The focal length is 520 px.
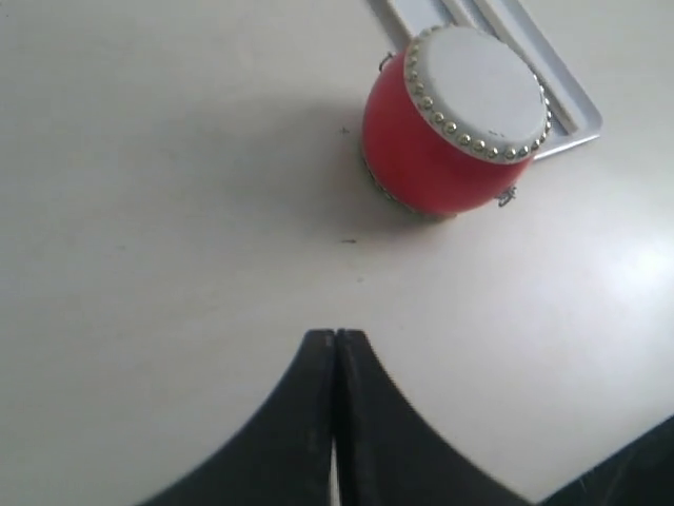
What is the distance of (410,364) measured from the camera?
1.229 feet

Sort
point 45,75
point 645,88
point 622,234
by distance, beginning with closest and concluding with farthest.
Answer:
point 45,75, point 622,234, point 645,88

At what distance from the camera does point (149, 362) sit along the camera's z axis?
1.036 ft

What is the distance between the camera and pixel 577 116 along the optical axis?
1.885ft

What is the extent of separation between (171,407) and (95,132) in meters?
0.198

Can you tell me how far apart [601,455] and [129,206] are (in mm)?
392

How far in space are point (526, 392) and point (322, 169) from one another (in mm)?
234

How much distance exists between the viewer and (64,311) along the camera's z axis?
0.313 m

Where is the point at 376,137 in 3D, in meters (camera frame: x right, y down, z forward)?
(0.032, -0.071, 0.401)

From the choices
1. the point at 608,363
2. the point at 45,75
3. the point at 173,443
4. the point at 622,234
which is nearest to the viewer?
the point at 173,443

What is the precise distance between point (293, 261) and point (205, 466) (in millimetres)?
313

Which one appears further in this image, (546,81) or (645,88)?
(645,88)

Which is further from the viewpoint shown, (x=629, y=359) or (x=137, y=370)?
(x=629, y=359)

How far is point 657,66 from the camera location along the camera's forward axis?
68.0 cm

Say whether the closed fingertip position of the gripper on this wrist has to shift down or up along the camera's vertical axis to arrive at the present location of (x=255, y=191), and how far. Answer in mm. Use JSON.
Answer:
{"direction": "up", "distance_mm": 61}

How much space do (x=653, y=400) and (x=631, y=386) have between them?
0.022 m

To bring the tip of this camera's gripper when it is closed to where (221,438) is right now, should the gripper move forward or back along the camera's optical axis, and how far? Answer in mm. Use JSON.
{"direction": "forward", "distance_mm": 191}

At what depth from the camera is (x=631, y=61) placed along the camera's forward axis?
66.2 cm

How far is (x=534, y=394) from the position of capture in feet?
1.311

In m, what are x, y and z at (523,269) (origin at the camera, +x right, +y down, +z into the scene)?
(0.164, 0.035, 0.452)

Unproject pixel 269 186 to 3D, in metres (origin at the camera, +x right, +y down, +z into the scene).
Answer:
(-0.051, -0.034, 0.400)

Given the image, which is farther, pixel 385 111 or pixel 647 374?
pixel 647 374

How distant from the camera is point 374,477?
0.064 m

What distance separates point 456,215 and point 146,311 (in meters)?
0.264

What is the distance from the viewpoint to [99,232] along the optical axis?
13.38 inches

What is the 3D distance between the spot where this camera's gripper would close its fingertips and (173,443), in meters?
0.224

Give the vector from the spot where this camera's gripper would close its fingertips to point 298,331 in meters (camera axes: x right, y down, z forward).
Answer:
(-0.027, 0.038, 0.237)
